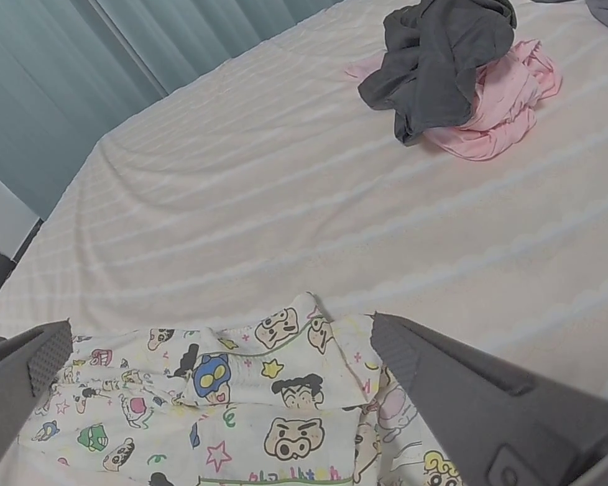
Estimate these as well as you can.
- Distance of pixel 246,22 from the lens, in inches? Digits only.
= 49.5
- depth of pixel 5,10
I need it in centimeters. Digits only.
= 89.0
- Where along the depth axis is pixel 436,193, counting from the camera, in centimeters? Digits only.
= 38.7
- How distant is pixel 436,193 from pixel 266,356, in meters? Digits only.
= 0.265
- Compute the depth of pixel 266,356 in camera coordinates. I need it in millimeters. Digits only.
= 343
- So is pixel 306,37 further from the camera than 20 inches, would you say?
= yep
